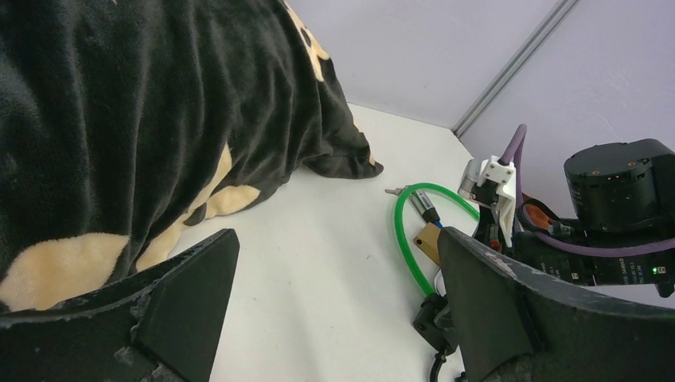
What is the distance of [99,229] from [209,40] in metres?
0.159

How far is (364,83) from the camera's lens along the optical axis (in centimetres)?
77.8

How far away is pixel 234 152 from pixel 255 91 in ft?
0.187

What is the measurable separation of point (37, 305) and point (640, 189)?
38.2 cm

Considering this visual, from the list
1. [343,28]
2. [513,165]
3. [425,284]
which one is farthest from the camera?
[343,28]

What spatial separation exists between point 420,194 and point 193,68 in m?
0.428

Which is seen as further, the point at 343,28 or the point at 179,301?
the point at 343,28

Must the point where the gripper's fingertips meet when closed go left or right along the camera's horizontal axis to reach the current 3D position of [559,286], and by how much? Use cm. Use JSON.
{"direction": "right", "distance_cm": 5.6}

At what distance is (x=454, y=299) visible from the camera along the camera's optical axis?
12.7cm

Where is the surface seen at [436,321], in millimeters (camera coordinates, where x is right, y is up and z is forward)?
(107, -148, 391)

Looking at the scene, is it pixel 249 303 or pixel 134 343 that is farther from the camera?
pixel 249 303

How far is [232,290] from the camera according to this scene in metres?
0.325

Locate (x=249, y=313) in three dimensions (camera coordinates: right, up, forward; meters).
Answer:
(-0.086, -0.113, 0.317)

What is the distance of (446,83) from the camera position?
872 mm

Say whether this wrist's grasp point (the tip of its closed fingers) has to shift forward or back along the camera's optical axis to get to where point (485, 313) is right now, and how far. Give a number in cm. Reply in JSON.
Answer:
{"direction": "back", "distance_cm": 4.9}

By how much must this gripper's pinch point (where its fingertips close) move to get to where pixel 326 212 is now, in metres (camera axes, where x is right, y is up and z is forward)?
(-0.020, -0.010, 0.319)

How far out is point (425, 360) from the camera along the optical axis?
14.80 inches

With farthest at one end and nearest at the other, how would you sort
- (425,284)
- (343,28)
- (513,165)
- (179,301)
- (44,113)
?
1. (343,28)
2. (425,284)
3. (513,165)
4. (44,113)
5. (179,301)

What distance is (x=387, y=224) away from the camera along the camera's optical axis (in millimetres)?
516

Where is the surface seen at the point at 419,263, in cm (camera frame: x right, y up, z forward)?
(10.9, -10.1, 48.8)

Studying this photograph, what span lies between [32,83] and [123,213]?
0.264 ft

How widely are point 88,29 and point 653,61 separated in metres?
0.923

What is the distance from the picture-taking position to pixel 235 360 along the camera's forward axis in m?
0.284

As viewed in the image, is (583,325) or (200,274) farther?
(200,274)

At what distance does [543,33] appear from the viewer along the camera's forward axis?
2.751ft

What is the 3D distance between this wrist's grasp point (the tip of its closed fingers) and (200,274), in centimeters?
6.0

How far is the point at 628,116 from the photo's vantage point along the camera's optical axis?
2.327ft
